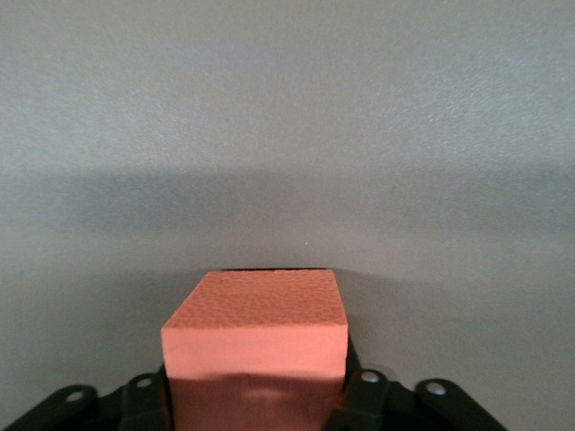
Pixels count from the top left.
* **range the spot at (543, 156) to the orange block at pixel (257, 333):** 6 inches
* **distance the spot at (334, 254) to the spot at (229, 50):** 4 inches
* **depth at the spot at (543, 156):** 6 inches
* **nearest to cam (the orange block at pixel (257, 333)|the spot at (462, 268)):** The orange block at pixel (257, 333)
* **the spot at (92, 279) depth (from camera):** 7 inches
* **depth reading for the spot at (357, 30):** 6 inches
* **foreground pick, the spot at (229, 50) vs the spot at (2, 229):** The spot at (229, 50)
